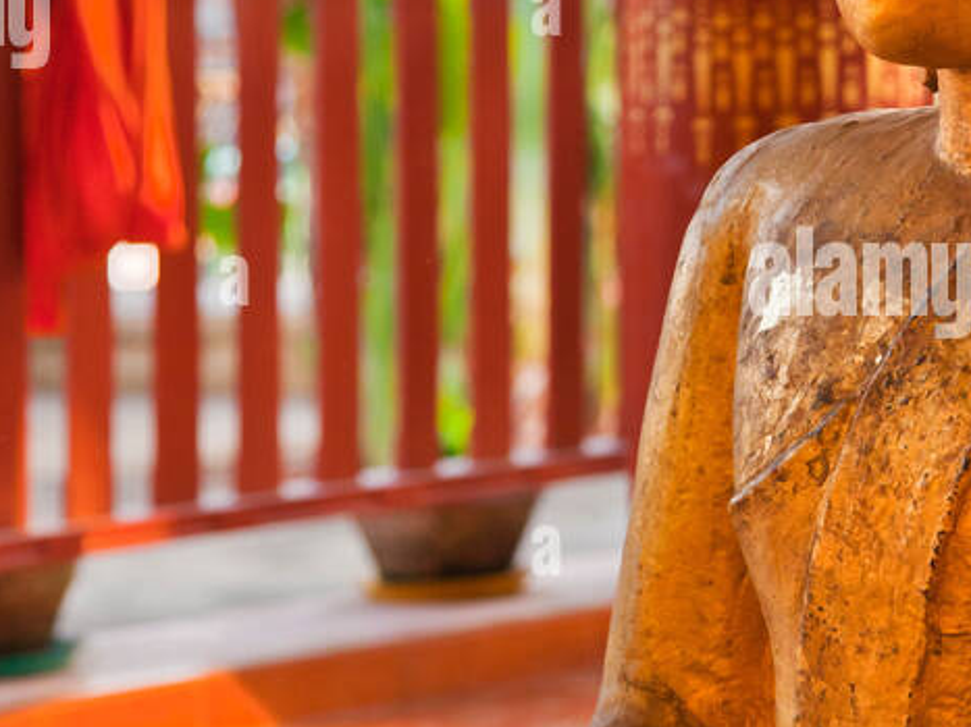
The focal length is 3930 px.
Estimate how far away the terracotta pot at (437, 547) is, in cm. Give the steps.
Edges: (356, 522), (539, 497)
Actual span ≈ 36.8 cm
Span in pixels = √((539 - 356)² + (522 - 497)²) = 185 px
Depth = focal length · actual span / span in pixels = 3930 · 36.8 / 185 = 781.8 cm
